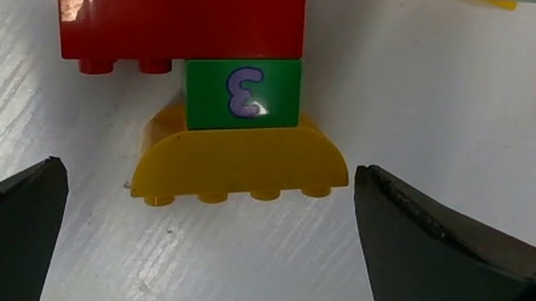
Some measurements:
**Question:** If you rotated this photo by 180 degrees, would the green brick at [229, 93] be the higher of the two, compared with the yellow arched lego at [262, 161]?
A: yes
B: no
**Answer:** B

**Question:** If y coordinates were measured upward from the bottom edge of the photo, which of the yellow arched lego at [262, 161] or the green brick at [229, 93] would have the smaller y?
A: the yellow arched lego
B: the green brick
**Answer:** A

